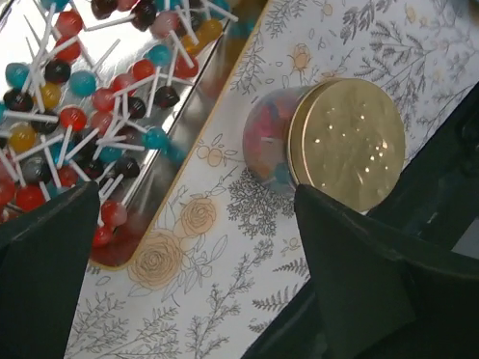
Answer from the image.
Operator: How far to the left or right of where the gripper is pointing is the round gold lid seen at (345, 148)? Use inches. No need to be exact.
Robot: 3 inches to the right, more or less.
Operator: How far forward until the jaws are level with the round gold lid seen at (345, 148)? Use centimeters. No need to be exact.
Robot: I'd say 6 centimeters.
